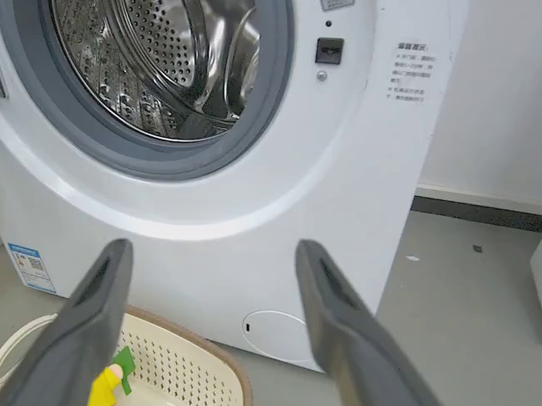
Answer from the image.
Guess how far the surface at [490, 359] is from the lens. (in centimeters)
Approximately 68.9 cm.

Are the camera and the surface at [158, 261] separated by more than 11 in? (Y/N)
Y

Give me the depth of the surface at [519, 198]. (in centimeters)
Maybe 94.1 cm.

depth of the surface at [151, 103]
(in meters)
Somewhere near 0.813 m.

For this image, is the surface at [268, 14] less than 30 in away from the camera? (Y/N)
Y

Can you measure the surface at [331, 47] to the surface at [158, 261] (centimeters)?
Close to 35.7 cm.

